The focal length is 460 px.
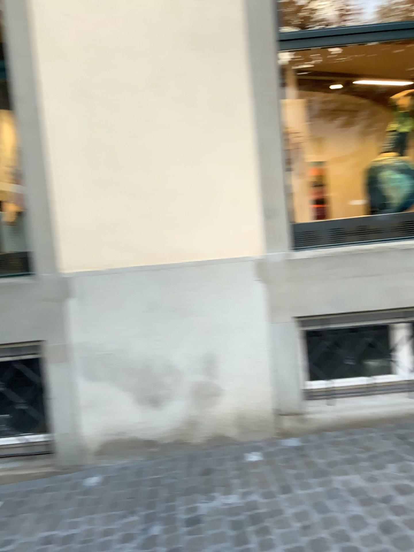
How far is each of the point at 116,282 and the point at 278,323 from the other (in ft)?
3.46

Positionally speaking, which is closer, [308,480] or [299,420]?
[308,480]

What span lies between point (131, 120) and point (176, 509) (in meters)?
2.23

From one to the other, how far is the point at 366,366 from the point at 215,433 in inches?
42.9

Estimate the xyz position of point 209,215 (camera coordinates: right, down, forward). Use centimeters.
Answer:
(2, -34, 287)

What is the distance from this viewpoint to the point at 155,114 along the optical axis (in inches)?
112

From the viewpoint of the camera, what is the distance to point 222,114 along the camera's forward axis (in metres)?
2.82

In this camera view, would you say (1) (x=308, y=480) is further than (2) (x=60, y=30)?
No

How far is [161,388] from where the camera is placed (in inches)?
117

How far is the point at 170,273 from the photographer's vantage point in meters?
2.91

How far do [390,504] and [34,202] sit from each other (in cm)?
281

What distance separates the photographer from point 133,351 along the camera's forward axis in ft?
9.69

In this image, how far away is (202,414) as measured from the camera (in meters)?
2.96

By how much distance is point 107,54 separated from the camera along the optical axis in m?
2.82

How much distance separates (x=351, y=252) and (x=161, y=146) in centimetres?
135

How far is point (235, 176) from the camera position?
112 inches

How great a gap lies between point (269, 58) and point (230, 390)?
6.76 ft

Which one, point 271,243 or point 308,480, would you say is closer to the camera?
point 308,480

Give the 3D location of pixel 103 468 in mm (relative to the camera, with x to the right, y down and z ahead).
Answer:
(-656, 1267, 2945)

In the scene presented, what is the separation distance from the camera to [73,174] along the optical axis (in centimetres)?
289

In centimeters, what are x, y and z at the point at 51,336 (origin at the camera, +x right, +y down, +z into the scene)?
(-100, 43, 297)
